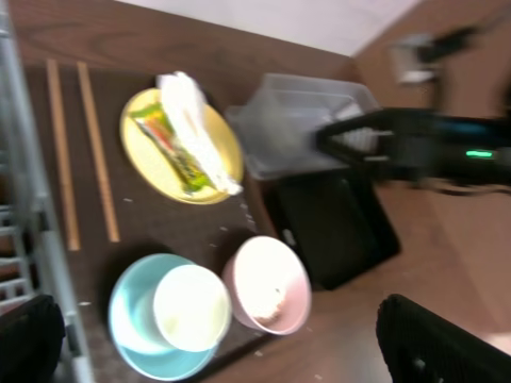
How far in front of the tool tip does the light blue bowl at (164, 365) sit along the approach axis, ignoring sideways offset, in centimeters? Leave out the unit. 16
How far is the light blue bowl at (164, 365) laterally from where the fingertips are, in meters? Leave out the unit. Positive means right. -0.05
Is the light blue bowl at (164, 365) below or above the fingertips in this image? below
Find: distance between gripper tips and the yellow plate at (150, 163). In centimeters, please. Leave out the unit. 38
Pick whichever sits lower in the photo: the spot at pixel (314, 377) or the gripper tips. the spot at pixel (314, 377)
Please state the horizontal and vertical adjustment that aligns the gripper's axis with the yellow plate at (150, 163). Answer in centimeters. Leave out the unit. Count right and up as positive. (-9, -9)
